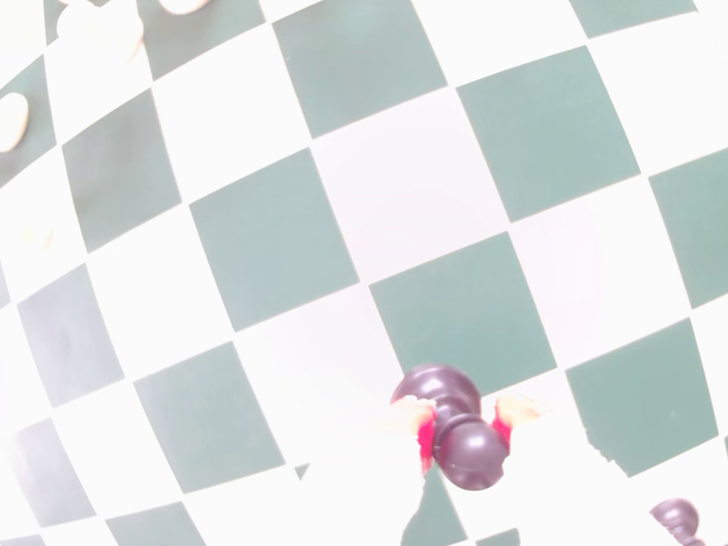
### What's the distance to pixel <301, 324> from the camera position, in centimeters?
15.4

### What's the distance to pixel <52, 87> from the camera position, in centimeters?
16.0

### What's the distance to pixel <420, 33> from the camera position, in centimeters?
14.6

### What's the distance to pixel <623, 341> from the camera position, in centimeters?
14.4

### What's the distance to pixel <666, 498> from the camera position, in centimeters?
14.5

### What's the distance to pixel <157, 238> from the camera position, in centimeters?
15.8

